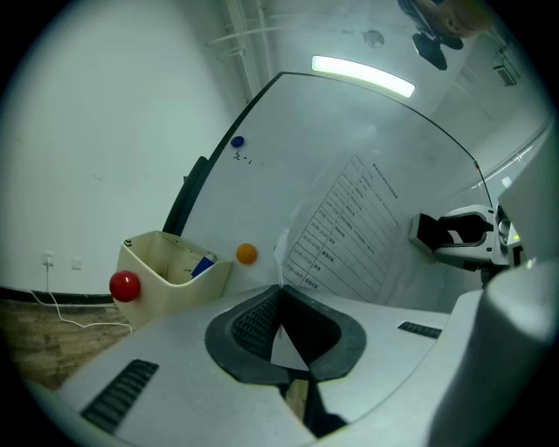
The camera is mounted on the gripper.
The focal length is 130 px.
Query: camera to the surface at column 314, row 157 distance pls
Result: 23.5 cm
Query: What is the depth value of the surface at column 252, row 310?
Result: 6.9 cm
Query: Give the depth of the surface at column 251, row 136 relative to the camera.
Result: 26.2 cm
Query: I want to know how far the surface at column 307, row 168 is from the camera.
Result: 22.9 cm
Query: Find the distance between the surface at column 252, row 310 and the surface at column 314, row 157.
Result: 25.7 cm
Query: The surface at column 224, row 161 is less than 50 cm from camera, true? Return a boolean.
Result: true
